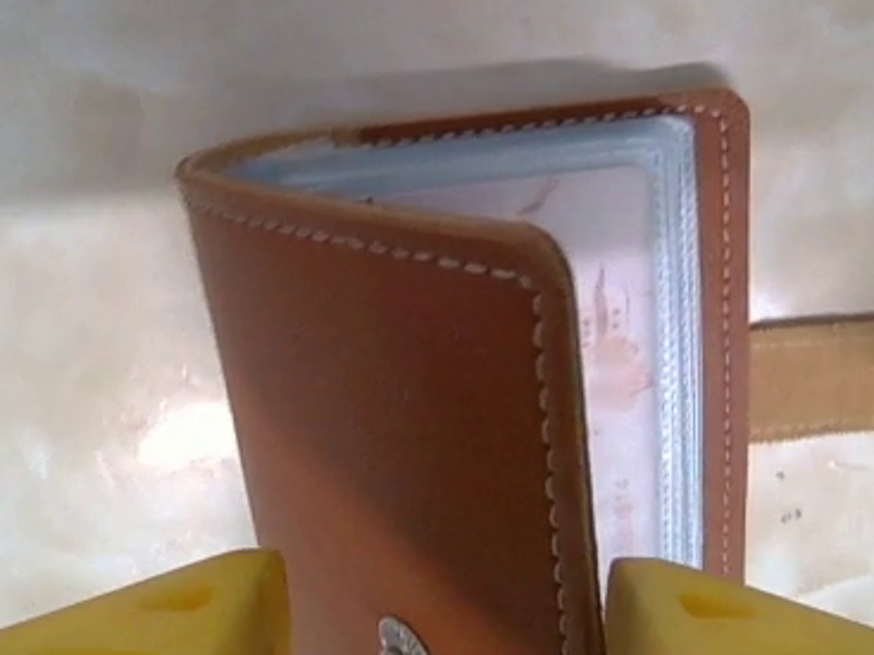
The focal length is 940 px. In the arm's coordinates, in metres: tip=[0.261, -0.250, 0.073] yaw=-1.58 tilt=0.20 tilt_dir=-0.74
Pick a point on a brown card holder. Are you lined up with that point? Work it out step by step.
Brown card holder: pixel (410, 394)
Spot straight below the gripper: (438, 561)
Offset right in the picture ≈ -0.002 m
Offset up in the picture ≈ 0.018 m
Picture right, in the arm's axes = (cos(yaw), sin(yaw)) = (cos(-1.58), sin(-1.58)) = (-0.009, -1.000)
Picture up, in the arm's axes = (-sin(yaw), cos(yaw)) = (1.000, -0.009)
Move = offset right × picture right + offset up × picture up = -0.002 × (-0.009, -1.000) + 0.018 × (1.000, -0.009) = (0.018, 0.002) m
New position = tip + move = (0.261, -0.250) + (0.018, 0.002) = (0.279, -0.248) m
Length of the move = √(0.018² + 0.002²) = 0.018 m
Lined up (within 0.02 m)? 0.018 < 0.02, so yes
